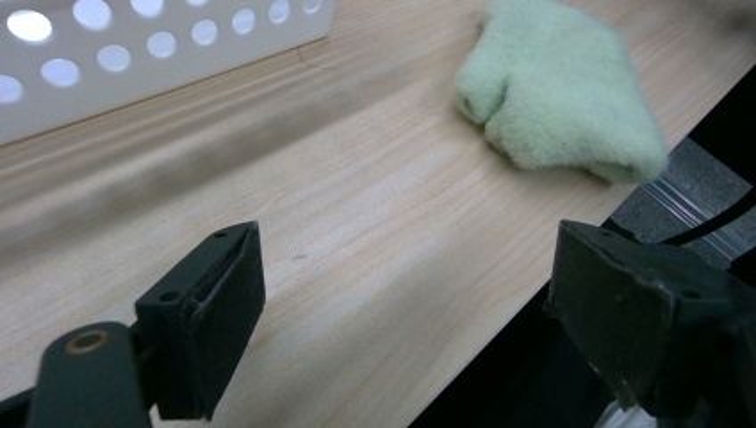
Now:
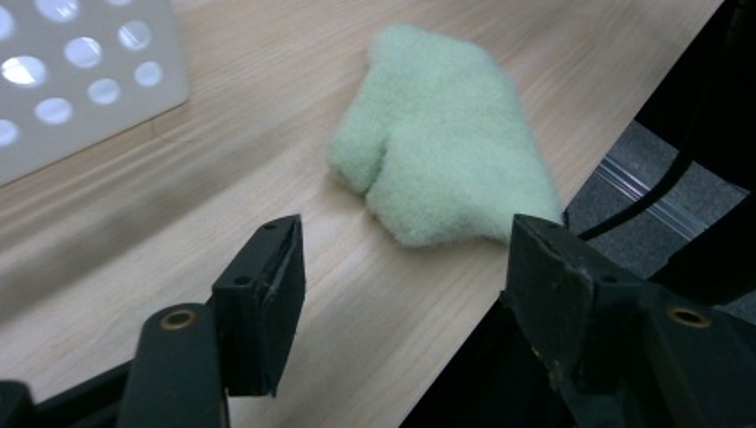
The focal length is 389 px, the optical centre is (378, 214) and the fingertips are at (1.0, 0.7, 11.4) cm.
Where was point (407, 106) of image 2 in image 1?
[526, 51]
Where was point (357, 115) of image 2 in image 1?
[482, 54]
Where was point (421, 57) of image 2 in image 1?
[535, 15]
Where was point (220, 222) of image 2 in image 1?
[360, 133]
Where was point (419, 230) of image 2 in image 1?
[542, 150]
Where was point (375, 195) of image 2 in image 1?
[498, 122]
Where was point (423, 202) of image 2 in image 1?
[547, 125]
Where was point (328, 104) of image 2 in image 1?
[444, 53]
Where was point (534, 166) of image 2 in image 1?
[642, 111]
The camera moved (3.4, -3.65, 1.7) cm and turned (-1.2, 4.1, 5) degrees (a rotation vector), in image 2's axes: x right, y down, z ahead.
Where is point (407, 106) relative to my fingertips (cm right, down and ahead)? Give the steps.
In image 1: (526, 51)
Lens distortion: small
With the camera's turn undone = (526, 51) rotated by (1.2, -4.1, -5) degrees = (481, 34)
Disparity in x = 481 - 407 = 74 px
Pixels from centre = 481 - 378 = 103 px
Depth = (focal length * move right - pixels from centre * move ahead) / disparity = (389 * 3.4 - 103 * 1.7) / 74 = (1322.6 - 175.1) / 74 = 1147.5 / 74 = 15.5 cm
Right of the camera = (x - centre x) * depth / focal length = (407 - 378) * 15.5 / 389 = 1.2 cm
Down from the camera = (y - centre y) * depth / focal length = (106 - 214) * 15.5 / 389 = -4.3 cm
From the fingertips = (right, down, depth) - fingertips = (1.2, -4.3, 15.5) - (1.0, 0.7, 11.4) = (0.2, -5.0, 4.1) cm
Between the fingers? no
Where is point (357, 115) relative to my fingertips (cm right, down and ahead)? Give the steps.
In image 1: (482, 54)
Lens distortion: small
With the camera's turn undone = (482, 54) rotated by (1.2, -4.1, -5) degrees = (439, 40)
Disparity in x = 439 - 357 = 82 px
Pixels from centre = 439 - 378 = 61 px
Depth = (focal length * move right - pixels from centre * move ahead) / disparity = (389 * 3.4 - 61 * 1.7) / 82 = (1322.6 - 103.7) / 82 = 1218.9 / 82 = 14.9 cm
Right of the camera = (x - centre x) * depth / focal length = (357 - 378) * 14.9 / 389 = -0.8 cm
Down from the camera = (y - centre y) * depth / focal length = (115 - 214) * 14.9 / 389 = -3.8 cm
From the fingertips = (right, down, depth) - fingertips = (-0.8, -3.8, 14.9) - (1.0, 0.7, 11.4) = (-1.8, -4.5, 3.5) cm
Between the fingers? no
